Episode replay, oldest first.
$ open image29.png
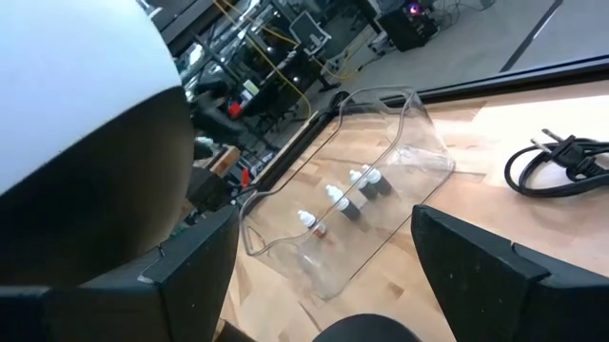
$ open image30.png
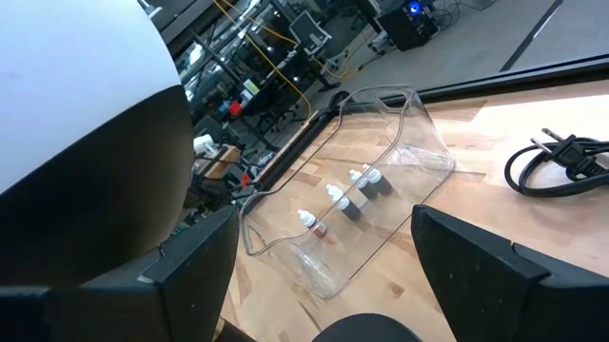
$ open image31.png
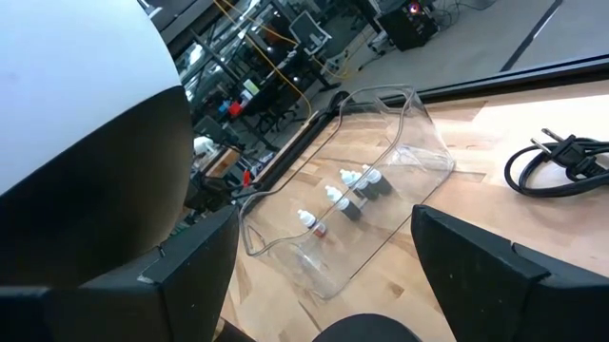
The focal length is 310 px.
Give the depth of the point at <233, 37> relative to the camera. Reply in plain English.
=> 159.8 inches or so.
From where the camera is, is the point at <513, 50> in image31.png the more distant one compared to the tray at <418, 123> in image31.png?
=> yes
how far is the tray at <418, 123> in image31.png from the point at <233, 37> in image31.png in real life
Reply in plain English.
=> About 162.9 inches, straight-line.
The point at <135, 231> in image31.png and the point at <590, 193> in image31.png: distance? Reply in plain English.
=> 11.9 inches or so.
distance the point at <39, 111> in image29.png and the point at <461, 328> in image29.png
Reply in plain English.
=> Best guess: 5.5 inches.
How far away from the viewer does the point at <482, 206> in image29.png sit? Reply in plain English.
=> The point at <482, 206> in image29.png sits about 11.6 inches away.
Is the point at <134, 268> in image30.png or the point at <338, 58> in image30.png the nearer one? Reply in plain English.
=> Should be the point at <134, 268> in image30.png.
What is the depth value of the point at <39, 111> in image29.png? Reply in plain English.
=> It's about 3.7 inches away.
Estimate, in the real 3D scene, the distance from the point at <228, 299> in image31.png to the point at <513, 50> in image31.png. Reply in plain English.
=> Looks like 90.2 inches.
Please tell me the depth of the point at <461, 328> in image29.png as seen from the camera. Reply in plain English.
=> Approximately 3.4 inches.
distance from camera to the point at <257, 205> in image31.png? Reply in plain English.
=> I'd estimate 30.2 inches.
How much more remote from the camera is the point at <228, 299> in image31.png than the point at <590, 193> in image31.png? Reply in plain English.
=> Something like 11.6 inches.
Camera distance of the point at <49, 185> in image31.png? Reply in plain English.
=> Maybe 3.7 inches.
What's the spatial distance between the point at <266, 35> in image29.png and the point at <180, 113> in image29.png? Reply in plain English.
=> Somewhere around 177.6 inches.
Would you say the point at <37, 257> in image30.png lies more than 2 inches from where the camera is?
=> yes
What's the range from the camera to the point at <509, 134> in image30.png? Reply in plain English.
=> Somewhere near 13.0 inches.
